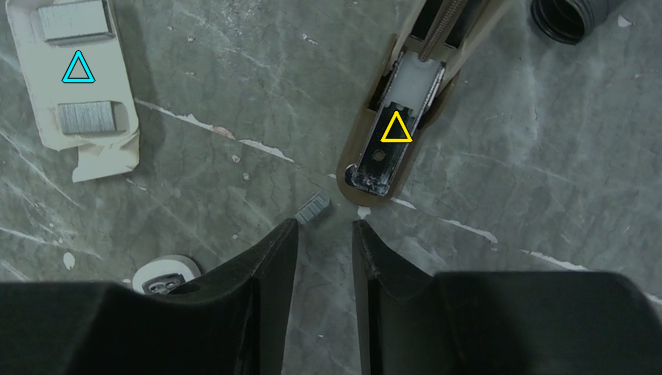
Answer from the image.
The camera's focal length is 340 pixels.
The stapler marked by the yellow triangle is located 5.4 cm from the end effector's fingertips.
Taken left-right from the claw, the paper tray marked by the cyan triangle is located 10.2 cm to the left.
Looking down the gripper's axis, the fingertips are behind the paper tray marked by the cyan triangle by 4.6 cm.
